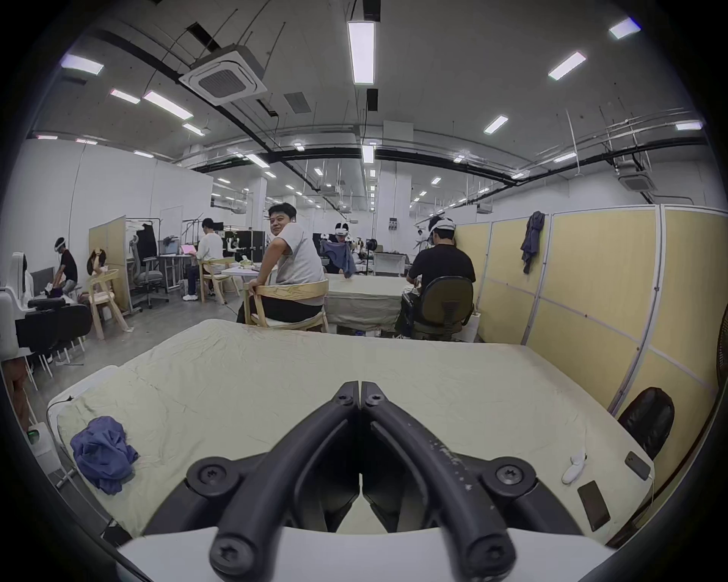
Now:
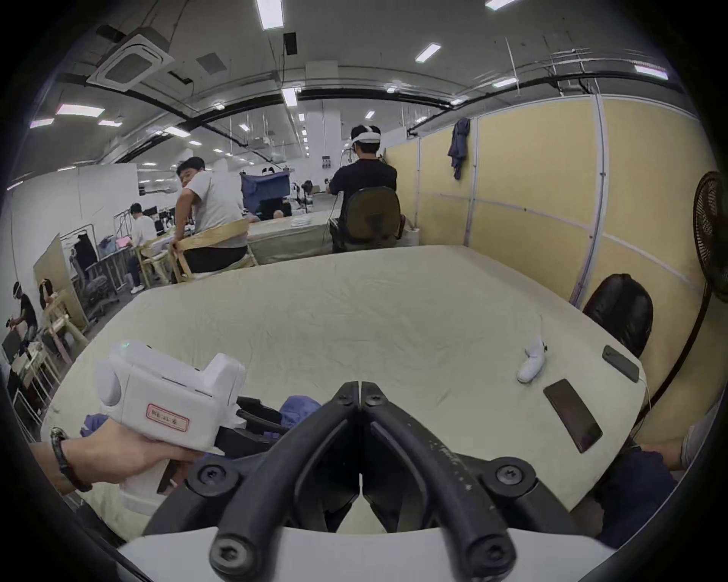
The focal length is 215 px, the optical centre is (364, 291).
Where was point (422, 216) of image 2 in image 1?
[484, 301]
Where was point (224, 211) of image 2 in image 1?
[310, 268]
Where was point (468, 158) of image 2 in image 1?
[539, 254]
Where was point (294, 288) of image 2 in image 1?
[384, 376]
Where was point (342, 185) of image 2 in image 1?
[423, 269]
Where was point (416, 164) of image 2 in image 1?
[485, 249]
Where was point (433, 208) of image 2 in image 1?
[497, 296]
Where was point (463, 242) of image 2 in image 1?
[523, 337]
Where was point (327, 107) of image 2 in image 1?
[400, 169]
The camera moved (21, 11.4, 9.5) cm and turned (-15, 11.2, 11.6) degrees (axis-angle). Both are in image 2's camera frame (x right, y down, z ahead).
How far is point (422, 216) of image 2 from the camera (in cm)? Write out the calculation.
Match in image 1: (484, 301)
Lens distortion: too large to triangulate
Estimated depth ≈ 223.0 cm
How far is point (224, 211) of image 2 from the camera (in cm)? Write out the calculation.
Match in image 1: (310, 268)
Lens distortion: too large to triangulate
Estimated depth ≈ 103.7 cm
